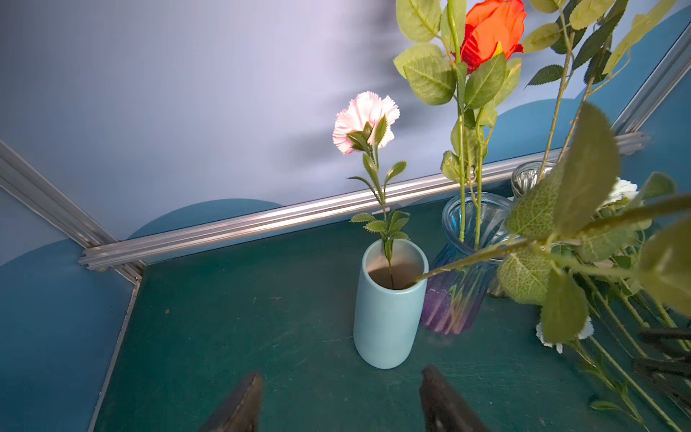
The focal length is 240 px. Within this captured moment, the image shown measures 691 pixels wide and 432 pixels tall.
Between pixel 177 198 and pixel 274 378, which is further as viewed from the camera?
pixel 177 198

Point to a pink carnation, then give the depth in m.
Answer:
[364,119], 0.251 m

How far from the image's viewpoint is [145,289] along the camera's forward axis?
1.656 feet

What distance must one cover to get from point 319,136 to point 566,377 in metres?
0.538

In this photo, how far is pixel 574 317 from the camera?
105mm

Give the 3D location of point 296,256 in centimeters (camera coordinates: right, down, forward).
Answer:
(-9.9, 5.1, 53.0)

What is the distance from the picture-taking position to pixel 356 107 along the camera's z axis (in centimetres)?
24.7

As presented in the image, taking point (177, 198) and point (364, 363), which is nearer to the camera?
point (364, 363)

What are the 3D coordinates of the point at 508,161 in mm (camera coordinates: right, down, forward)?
(390, -154, 562)

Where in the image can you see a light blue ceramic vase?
[389,299]

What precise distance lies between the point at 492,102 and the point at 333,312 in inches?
14.76

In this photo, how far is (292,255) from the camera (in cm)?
53.1

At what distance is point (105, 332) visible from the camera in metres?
0.460

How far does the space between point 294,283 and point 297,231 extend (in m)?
0.126

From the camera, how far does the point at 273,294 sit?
47.9 centimetres

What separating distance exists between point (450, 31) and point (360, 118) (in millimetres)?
119

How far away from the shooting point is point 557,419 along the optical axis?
0.335m

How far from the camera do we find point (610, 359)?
1.217 feet

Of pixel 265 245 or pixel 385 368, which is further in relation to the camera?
pixel 265 245
